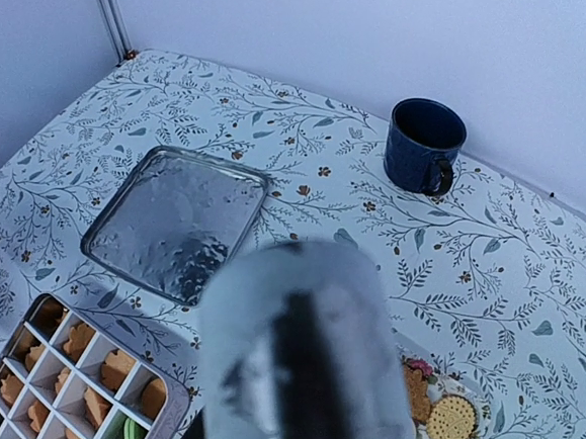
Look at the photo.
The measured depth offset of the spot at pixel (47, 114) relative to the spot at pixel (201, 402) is 29 cm.
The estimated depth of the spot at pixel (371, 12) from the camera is 39 cm.
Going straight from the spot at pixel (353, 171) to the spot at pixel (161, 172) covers 25 cm.
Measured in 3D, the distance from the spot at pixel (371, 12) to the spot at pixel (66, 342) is 52 cm.
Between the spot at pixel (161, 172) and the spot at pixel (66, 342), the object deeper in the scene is the spot at pixel (161, 172).
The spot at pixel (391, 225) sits 38 cm from the camera.
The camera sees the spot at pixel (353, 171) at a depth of 43 cm.
